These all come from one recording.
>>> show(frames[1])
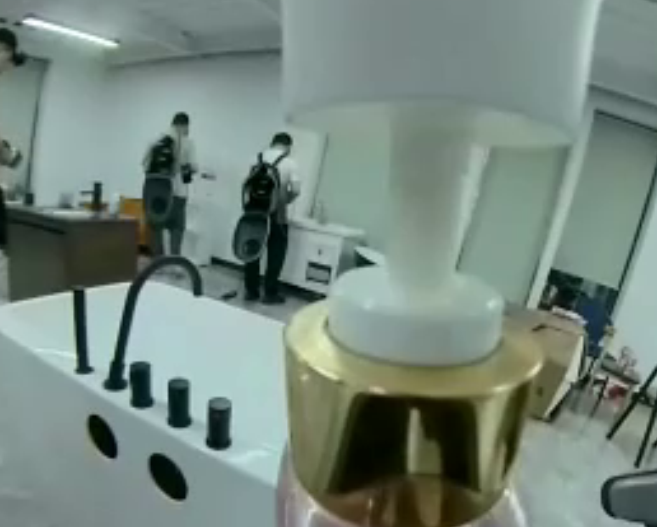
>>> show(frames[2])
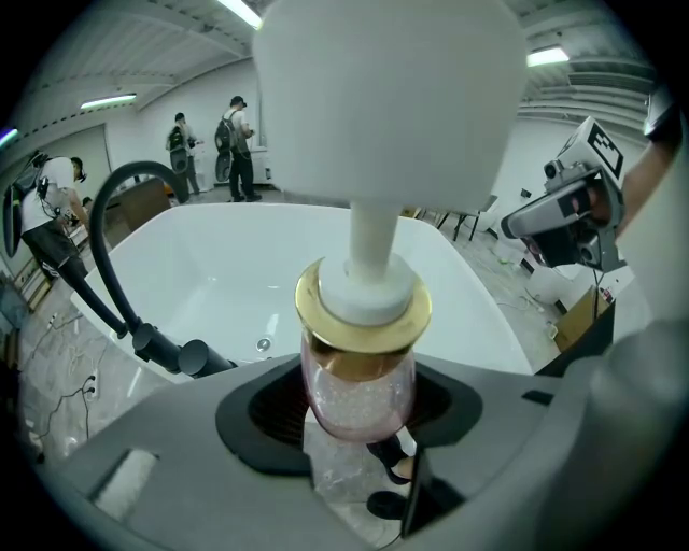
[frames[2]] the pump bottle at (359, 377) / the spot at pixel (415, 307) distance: 0.04 metres
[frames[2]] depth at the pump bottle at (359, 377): 0.07 metres
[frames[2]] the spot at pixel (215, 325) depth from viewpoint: 0.67 metres
